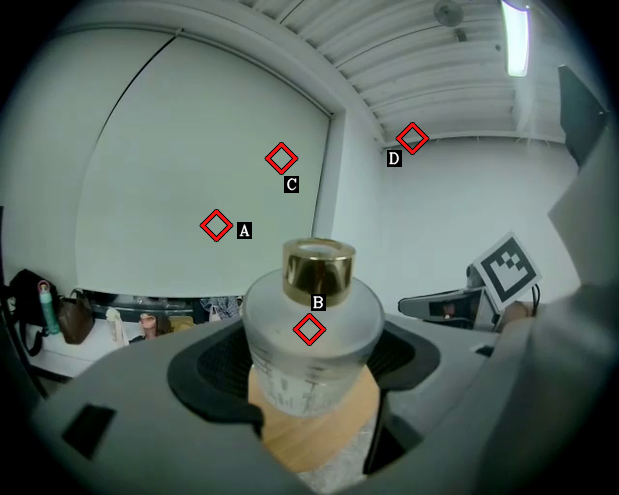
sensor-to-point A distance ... 81.2cm.
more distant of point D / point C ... Point D.
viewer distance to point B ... 5.7cm.
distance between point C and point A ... 71.2cm.
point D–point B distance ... 248.9cm.
